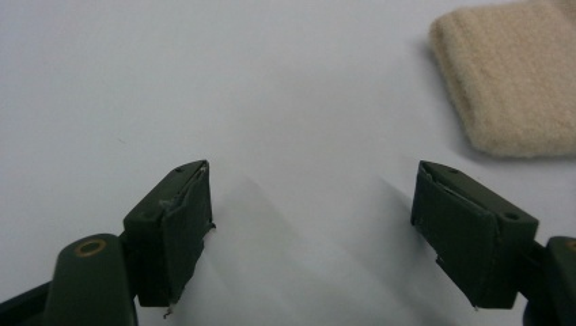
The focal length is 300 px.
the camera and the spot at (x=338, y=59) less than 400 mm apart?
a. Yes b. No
a
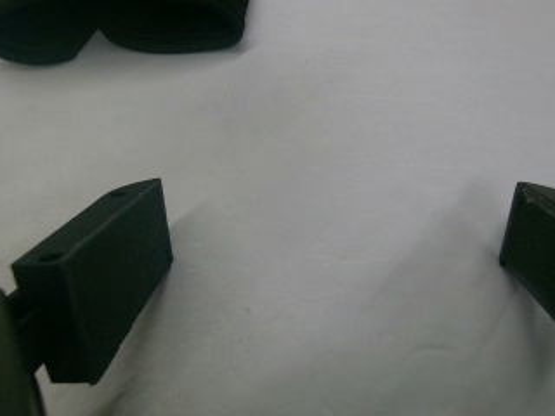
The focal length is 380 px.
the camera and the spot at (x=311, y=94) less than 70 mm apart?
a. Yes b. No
b
